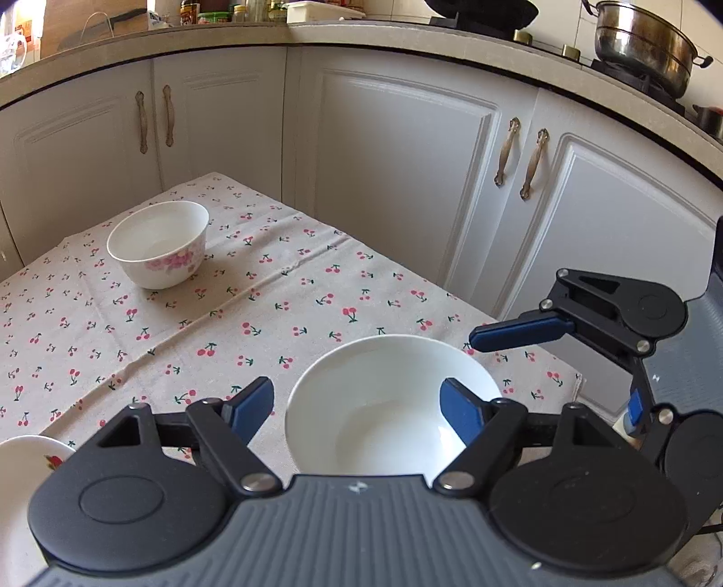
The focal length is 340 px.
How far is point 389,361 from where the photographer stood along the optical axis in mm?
175

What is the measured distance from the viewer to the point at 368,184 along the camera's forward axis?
0.786 metres

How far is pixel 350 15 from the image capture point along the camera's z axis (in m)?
0.733

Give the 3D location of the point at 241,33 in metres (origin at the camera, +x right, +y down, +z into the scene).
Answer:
(-0.255, -0.591, 0.524)

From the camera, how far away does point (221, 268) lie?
0.324 meters

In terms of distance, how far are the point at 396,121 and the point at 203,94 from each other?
444 mm

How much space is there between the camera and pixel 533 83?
1.402 ft

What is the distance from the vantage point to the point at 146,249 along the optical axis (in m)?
0.312

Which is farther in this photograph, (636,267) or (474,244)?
(474,244)

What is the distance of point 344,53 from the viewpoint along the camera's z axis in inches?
24.05

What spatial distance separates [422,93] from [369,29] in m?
0.176

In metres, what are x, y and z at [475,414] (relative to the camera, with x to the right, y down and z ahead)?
(0.039, 0.037, 0.104)

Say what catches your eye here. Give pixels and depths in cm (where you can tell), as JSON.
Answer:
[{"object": "cherry-print tablecloth", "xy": [271, 316], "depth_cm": 28.9}, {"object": "plate", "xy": [23, 474]}]

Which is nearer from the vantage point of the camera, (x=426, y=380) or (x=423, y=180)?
(x=426, y=380)

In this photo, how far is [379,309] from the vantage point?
0.307 metres

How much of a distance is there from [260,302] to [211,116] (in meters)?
0.619

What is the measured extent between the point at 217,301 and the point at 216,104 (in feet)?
2.026
